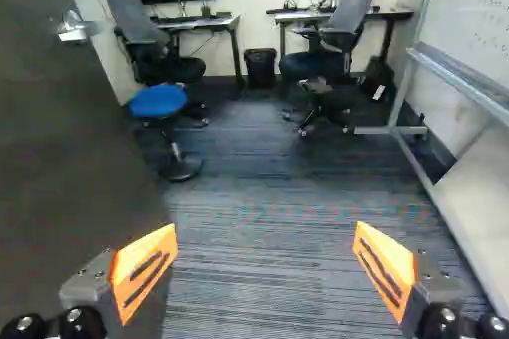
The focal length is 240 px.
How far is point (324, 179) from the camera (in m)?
1.55
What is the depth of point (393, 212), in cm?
131.2
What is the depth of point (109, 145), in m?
0.72
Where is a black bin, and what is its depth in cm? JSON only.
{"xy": [259, 59], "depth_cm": 265.4}
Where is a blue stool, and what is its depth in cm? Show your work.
Pixel: (157, 105)
Edges: (150, 87), (193, 177)
Apparent size = sqrt((193 - 150)^2 + (177 - 87)^2) = 100 px
Physical size: about 60.2 cm
Depth = focal length * physical size / apparent size = 240 * 60.2 / 100 = 144.5 cm
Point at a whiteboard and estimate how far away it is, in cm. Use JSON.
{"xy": [499, 14], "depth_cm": 84.3}
